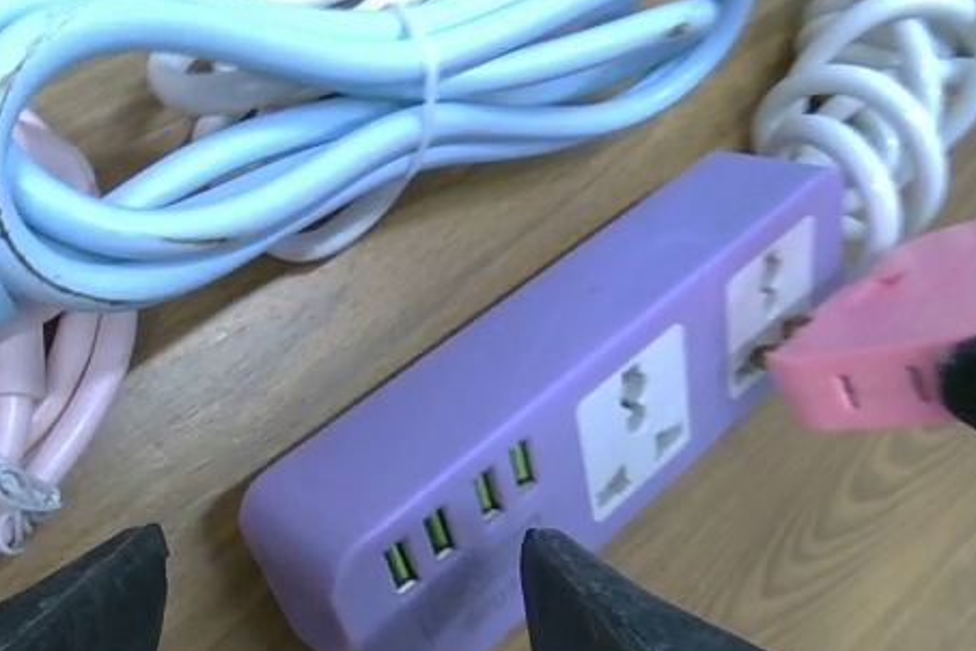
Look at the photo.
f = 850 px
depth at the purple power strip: 16.5 centimeters
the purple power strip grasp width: 5.5 centimeters
